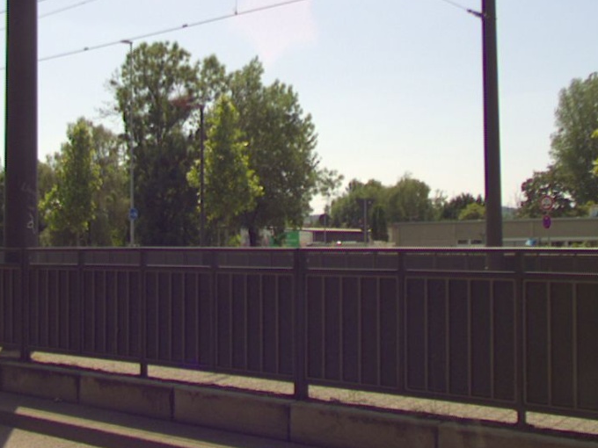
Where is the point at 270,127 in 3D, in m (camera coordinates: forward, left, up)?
(63.72, 2.18, 6.77)

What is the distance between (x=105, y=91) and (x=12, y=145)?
59769mm

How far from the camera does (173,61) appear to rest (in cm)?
6359

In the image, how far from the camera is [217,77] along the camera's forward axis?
64.3m

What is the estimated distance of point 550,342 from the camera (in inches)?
190

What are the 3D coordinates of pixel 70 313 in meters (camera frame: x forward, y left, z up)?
(6.93, 1.85, -0.71)

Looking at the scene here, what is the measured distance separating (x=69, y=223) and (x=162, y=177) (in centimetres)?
998

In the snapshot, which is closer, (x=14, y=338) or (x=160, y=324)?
(x=160, y=324)

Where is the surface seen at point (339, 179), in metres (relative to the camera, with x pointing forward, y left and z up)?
(76.06, -3.26, 3.70)

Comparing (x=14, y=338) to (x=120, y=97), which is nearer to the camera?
(x=14, y=338)

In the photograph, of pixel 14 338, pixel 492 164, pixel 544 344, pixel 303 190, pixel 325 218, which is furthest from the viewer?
pixel 303 190

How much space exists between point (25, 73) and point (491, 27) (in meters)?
11.9

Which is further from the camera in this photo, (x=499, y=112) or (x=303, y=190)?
(x=303, y=190)

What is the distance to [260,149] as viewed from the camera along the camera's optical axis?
67.2m

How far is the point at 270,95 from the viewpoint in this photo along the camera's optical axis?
2555 inches

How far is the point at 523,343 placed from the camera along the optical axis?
495 centimetres

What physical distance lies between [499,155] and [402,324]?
520 inches

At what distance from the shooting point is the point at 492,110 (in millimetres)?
17912

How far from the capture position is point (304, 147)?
68821mm

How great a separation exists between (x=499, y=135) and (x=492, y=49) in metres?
1.64

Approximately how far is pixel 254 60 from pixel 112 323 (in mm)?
60718

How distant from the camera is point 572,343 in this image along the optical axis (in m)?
4.79

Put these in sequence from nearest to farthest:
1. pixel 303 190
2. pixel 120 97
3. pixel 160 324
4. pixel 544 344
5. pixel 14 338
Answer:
pixel 544 344
pixel 160 324
pixel 14 338
pixel 120 97
pixel 303 190
